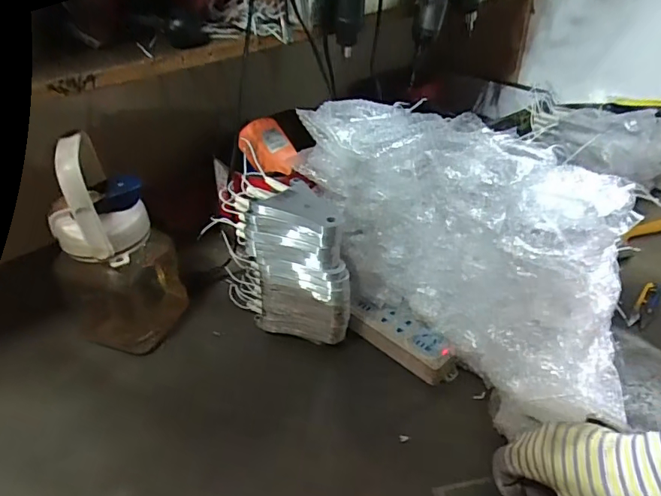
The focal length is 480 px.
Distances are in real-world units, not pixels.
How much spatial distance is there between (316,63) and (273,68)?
0.303ft

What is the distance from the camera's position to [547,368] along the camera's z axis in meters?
0.40

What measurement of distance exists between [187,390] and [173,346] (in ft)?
0.23

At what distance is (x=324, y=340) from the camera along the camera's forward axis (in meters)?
0.57

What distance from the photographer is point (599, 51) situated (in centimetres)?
84.2

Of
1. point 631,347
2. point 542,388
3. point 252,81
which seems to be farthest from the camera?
point 252,81

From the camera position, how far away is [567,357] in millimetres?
397

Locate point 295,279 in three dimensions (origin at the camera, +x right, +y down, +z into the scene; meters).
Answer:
(-0.039, 0.035, 0.532)

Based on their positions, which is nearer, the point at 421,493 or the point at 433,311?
the point at 421,493

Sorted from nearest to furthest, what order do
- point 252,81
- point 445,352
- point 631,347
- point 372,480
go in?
point 372,480 < point 445,352 < point 631,347 < point 252,81

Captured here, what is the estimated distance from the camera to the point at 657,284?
2.158 ft

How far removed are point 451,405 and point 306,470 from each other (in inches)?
6.62

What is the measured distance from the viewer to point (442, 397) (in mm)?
521

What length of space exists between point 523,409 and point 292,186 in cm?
32.0

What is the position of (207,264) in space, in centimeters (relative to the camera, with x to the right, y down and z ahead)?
(-17.7, 2.3, 68.8)

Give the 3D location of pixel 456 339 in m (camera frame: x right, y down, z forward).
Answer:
(0.134, 0.097, 0.511)

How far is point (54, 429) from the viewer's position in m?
0.49

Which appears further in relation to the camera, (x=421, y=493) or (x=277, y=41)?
(x=277, y=41)

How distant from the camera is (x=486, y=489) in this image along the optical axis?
0.44m

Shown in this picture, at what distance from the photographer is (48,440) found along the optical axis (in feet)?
1.57

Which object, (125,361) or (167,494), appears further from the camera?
(125,361)

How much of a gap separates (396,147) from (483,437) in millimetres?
311

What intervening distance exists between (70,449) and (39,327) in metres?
0.20
